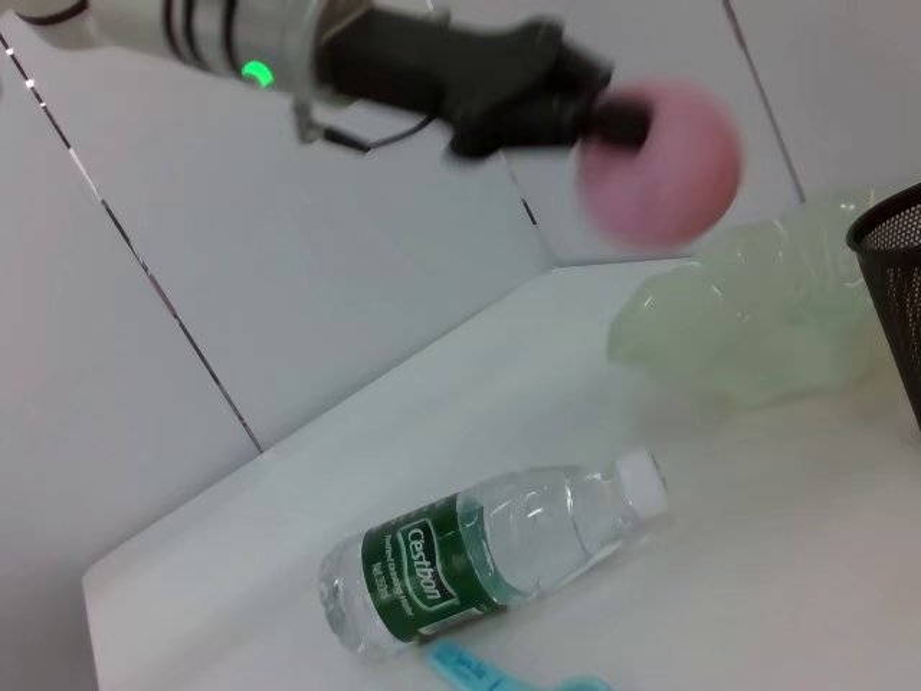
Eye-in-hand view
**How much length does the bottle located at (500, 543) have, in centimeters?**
~17.6 cm

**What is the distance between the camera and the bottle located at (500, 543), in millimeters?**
~406 mm

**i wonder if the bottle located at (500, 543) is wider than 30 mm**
yep

